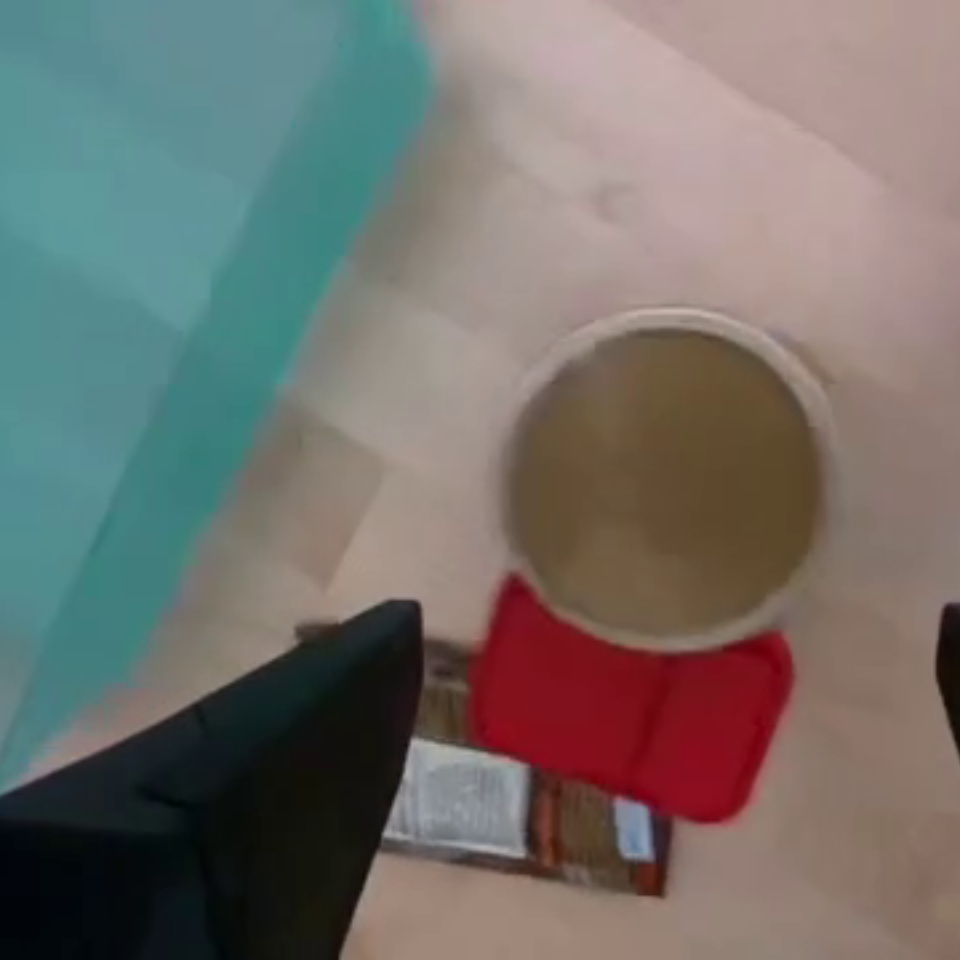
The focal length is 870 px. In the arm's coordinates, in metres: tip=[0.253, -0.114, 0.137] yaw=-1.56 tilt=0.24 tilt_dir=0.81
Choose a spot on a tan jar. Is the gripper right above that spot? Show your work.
Tan jar: at (665, 481)
Spot straight below the gripper: (702, 555)
Gap right in the image ≈ -0.006 m
Gap up in the image ≈ 0.012 m
Image right, in the arm's axes = (cos(yaw), sin(yaw)) = (cos(-1.56), sin(-1.56)) = (0.011, -1.000)
Image up, in the arm's axes = (-sin(yaw), cos(yaw)) = (1.000, 0.011)
Move = gap right × image right + gap up × image up = -0.006 × (0.011, -1.000) + 0.012 × (1.000, 0.011) = (0.012, 0.006) m
New position = tip + move = (0.253, -0.114) + (0.012, 0.006) = (0.265, -0.108) m
Distance to move = √(0.012² + 0.006²) = 0.013 m
Lined up (within 0.02 m)? 0.013 < 0.02, so yes
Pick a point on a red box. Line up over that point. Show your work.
Red box: at (636, 716)
Spot straight below the gripper: (702, 555)
Gap right in the image ≈ -0.014 m
Gap up in the image ≈ -0.043 m
Image right, in the arm's axes = (cos(yaw), sin(yaw)) = (cos(-1.56), sin(-1.56)) = (0.011, -1.000)
Image up, in the arm's axes = (-sin(yaw), cos(yaw)) = (1.000, 0.011)
Move = gap right × image right + gap up × image up = -0.014 × (0.011, -1.000) + (-0.043) × (1.000, 0.011) = (-0.043, 0.014) m
New position = tip + move = (0.253, -0.114) + (-0.043, 0.014) = (0.210, -0.100) m
Distance to move = √((-0.043)² + 0.014²) = 0.045 m
Lined up to begin with (within 0.02 m)? 0.045 ≥ 0.02, so no
